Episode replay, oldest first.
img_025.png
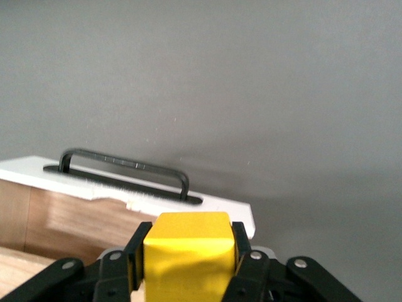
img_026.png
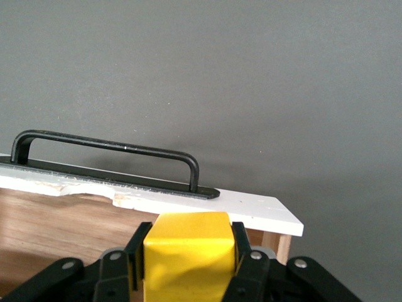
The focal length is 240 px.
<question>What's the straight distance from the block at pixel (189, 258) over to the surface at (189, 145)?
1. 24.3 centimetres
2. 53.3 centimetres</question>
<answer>1</answer>
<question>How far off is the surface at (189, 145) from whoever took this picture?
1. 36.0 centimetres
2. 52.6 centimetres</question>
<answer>1</answer>
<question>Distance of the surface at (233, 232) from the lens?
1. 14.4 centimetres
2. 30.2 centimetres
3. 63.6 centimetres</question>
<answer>1</answer>
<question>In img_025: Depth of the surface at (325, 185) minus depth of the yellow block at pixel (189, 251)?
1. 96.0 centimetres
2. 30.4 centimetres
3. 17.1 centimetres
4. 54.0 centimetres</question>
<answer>2</answer>
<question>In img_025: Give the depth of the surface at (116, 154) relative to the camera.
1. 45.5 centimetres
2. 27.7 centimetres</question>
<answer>1</answer>
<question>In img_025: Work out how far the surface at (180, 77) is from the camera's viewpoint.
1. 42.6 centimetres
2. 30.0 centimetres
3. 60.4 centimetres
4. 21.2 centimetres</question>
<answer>1</answer>
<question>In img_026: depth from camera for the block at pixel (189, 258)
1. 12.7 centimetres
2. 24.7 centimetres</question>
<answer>1</answer>
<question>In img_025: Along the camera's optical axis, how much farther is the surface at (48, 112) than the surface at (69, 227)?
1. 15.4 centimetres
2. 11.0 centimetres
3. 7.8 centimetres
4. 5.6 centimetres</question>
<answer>2</answer>
